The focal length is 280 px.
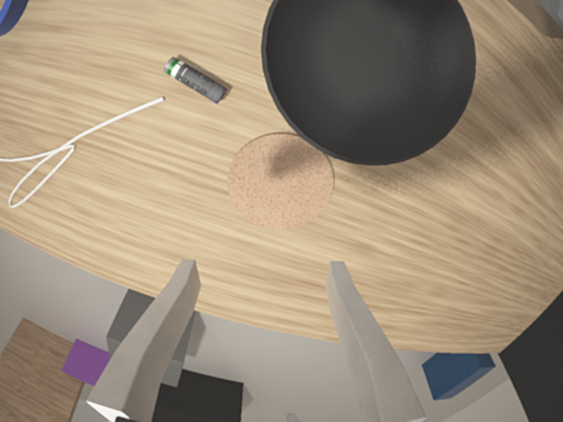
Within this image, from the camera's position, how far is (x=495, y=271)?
12.47 inches

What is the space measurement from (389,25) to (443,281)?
0.304 metres

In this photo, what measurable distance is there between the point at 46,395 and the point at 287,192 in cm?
242.9

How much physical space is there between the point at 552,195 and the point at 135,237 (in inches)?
20.46

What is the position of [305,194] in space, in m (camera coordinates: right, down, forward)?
(0.021, -0.014, 0.246)

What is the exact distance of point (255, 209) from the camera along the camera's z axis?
9.95 inches

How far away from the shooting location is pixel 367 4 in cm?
16.3

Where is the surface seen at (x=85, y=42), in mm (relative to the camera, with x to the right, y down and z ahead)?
(-166, -143, 169)

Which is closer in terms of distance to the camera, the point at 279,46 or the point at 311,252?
the point at 279,46

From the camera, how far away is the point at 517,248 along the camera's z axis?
29.7 centimetres

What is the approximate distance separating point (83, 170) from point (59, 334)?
2407 millimetres

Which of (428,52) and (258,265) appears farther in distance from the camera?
(258,265)

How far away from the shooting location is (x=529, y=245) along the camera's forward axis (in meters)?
0.296

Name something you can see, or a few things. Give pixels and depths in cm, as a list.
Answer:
- battery (194, 79): 18.3 cm
- coaster (280, 181): 23.9 cm
- bowl (369, 74): 19.2 cm

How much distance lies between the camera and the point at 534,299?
37.1cm

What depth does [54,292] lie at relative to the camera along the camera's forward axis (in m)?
1.375

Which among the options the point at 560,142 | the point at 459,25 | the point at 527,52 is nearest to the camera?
the point at 459,25

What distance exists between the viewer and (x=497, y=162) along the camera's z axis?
23.3cm
